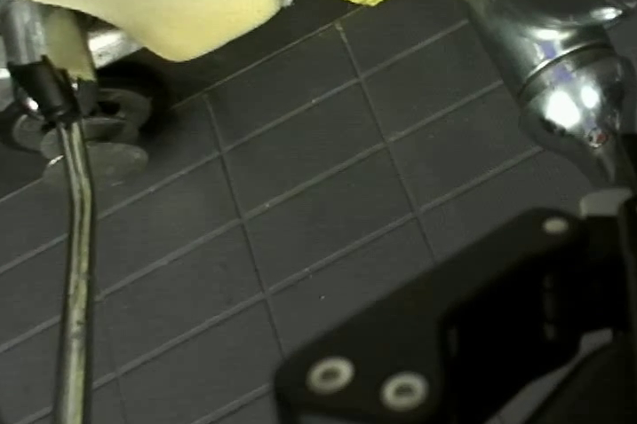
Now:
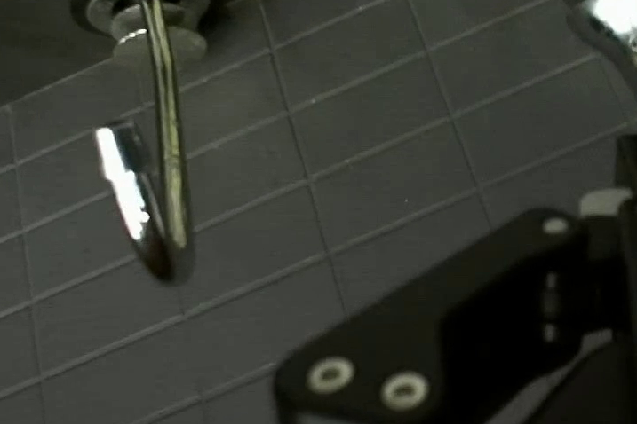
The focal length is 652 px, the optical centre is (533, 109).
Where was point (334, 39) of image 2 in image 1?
[287, 136]
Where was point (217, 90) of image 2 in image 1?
[165, 201]
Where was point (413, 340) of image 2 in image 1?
on the gripper
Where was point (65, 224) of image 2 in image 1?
[4, 362]
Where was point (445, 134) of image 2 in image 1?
[410, 233]
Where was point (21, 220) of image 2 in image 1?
out of view
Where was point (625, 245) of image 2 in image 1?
on the gripper
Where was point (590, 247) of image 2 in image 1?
on the gripper
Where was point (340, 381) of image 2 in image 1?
on the gripper
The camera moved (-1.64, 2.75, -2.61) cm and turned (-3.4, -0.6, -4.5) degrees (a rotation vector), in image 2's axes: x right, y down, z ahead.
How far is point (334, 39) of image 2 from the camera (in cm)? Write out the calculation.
Same point in image 1: (287, 136)
Lens distortion: small
With the camera's turn undone = (287, 136) rotated by (3.4, 0.6, 4.5) degrees = (295, 78)
Disparity in x = 295 − 334 = -39 px
Pixels from centre = 295 − 533 = -238 px
Depth = (focal length × move right − pixels from centre × move ahead) ÷ disparity = (652 × (-1.64) − (-238) × (-2.61)) ÷ (-39) = (-1069.28 − 621.18) ÷ (-39) = -1690.46 ÷ (-39) = 43.3 cm
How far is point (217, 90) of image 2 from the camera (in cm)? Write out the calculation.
Same point in image 1: (165, 201)
Lens distortion: small
With the camera's turn undone = (165, 201) rotated by (3.4, 0.6, 4.5) degrees = (171, 133)
Disparity in x = 171 − 217 = -46 px
Pixels from centre = 171 − 533 = -362 px
Depth = (focal length × move right − pixels from centre × move ahead) ÷ disparity = (652 × (-1.64) − (-362) × (-2.61)) ÷ (-46) = (-1069.28 − 944.82) ÷ (-46) = -2014.1 ÷ (-46) = 43.8 cm
